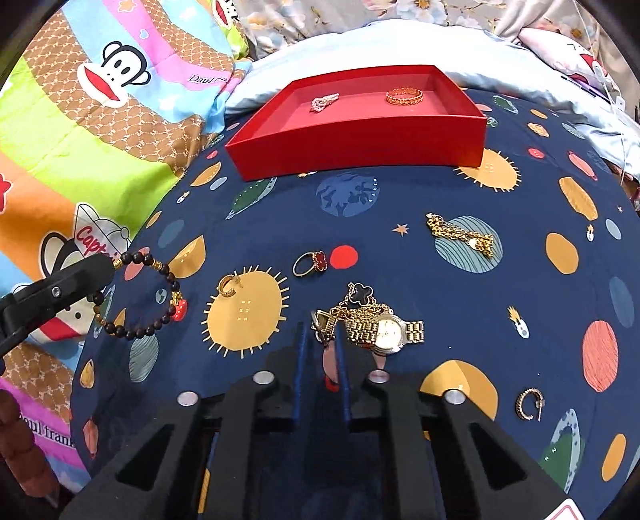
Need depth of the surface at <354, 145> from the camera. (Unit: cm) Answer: 19.2 centimetres.
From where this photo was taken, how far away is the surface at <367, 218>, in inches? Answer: 7.0 inches.
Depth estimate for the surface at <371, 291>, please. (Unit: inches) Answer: 5.7 inches.
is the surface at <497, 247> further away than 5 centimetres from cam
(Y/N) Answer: Y.
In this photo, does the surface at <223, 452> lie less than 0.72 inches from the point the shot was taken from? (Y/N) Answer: N.
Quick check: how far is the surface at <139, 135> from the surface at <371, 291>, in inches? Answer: 18.7 inches.
